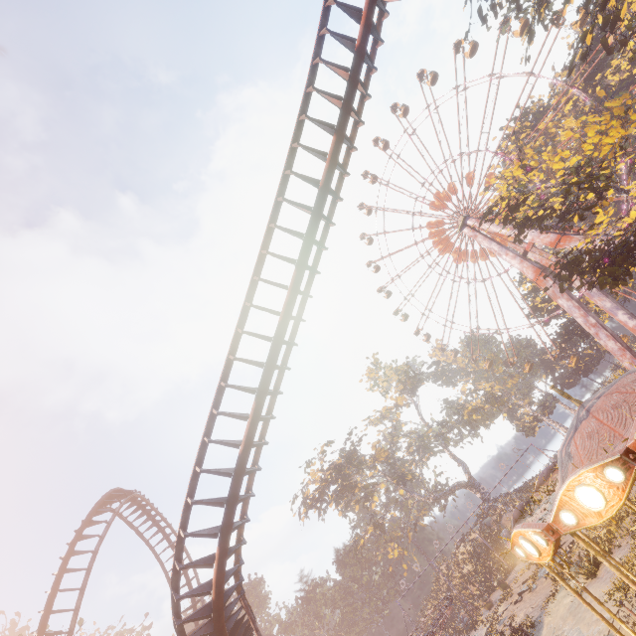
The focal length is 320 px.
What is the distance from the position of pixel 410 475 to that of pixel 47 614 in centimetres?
3988

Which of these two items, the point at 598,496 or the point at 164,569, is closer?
the point at 598,496

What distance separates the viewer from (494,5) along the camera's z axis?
2464 cm

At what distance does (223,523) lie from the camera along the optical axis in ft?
32.6

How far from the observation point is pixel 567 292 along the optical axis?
35438 mm

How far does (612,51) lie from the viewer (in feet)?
71.2

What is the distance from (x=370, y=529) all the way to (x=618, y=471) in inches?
2033

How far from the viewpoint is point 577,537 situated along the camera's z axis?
5.59 m

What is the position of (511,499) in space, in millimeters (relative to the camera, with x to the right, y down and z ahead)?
(26896, 25236, 44250)

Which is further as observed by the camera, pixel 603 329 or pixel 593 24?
pixel 603 329

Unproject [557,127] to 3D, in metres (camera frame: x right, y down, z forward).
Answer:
(42.19, -33.46, 55.91)

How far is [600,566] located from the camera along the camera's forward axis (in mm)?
17656

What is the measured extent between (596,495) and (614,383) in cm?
382

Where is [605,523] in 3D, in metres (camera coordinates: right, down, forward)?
(18.12, 12.93, 20.03)

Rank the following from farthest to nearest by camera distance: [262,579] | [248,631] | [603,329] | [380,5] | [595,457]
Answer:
[262,579] → [603,329] → [248,631] → [380,5] → [595,457]

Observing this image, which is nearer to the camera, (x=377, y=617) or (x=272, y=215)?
(x=272, y=215)

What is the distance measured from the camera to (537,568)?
27453 millimetres

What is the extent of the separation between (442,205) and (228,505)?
49.8 meters

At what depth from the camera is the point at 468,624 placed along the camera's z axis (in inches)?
1329

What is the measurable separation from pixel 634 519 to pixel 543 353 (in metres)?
58.2

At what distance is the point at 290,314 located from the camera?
10.5 m

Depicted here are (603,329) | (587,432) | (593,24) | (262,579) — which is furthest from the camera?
(262,579)

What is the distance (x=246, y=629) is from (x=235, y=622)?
2.55 metres
